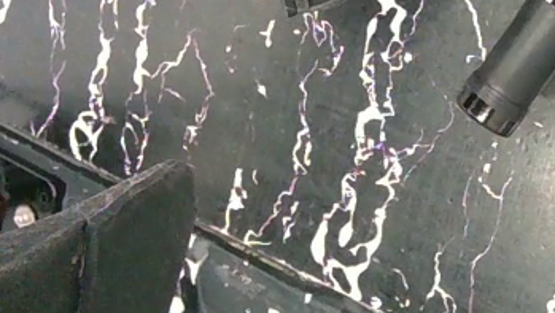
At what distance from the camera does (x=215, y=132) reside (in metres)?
0.45

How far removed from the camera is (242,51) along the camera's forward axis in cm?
42.9

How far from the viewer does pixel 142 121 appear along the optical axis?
48.4 cm

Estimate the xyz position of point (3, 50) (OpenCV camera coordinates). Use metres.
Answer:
(-0.197, -0.080, 0.552)

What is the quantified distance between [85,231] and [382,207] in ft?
0.97

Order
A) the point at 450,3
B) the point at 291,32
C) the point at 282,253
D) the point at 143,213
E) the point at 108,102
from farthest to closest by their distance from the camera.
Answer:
the point at 108,102
the point at 282,253
the point at 291,32
the point at 450,3
the point at 143,213

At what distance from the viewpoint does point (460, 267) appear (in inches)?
14.51

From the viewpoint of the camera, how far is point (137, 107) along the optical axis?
48.4 cm

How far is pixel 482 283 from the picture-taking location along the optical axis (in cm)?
36.2

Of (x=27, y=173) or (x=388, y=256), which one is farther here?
(x=27, y=173)

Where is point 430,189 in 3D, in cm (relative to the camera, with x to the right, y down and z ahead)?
(8.3, 1.9, 37.1)

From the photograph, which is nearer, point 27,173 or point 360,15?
point 360,15

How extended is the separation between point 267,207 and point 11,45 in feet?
0.80

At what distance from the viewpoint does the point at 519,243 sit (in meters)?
0.35

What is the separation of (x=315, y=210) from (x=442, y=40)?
0.13m

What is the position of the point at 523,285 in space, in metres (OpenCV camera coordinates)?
(0.128, 0.068, 0.349)

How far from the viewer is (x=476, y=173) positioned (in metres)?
0.35

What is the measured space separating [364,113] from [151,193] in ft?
0.87

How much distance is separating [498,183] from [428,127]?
0.05m

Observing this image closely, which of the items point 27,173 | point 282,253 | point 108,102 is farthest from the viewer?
point 27,173

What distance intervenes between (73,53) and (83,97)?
32 mm

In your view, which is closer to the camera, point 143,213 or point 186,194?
point 143,213

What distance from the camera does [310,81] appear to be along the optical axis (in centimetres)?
40.4
